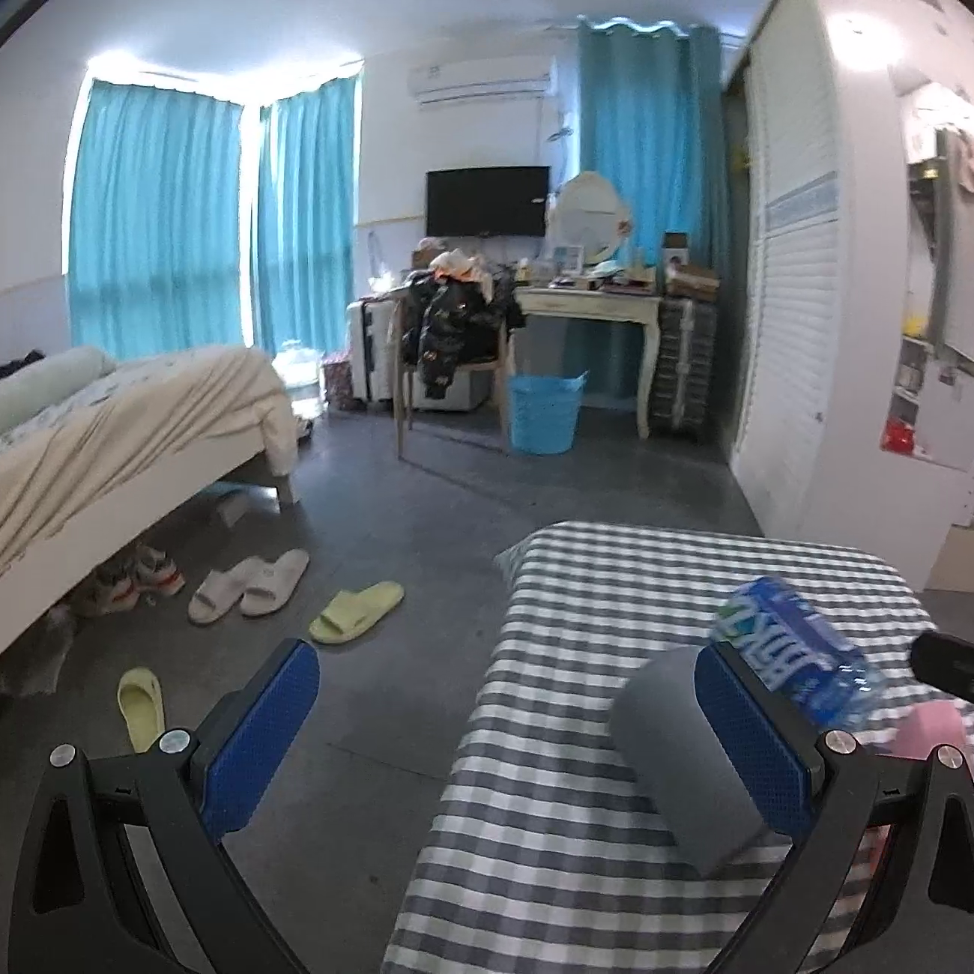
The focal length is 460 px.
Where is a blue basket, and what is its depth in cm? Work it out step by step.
Pixel: (545, 404)
Opposite edges: (548, 376), (549, 454)
Apparent size = √((549 − 548)² + (454 − 376)²) = 78 px
Physical size ≈ 33.8 cm
Distance = focal length × physical size / apparent size = 460 × 33.8 / 78 = 199.3 cm
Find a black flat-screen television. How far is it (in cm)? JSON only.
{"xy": [499, 201], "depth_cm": 216.1}
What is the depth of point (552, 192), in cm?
210.3
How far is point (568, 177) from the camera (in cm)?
204.2
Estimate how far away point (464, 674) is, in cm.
91.1
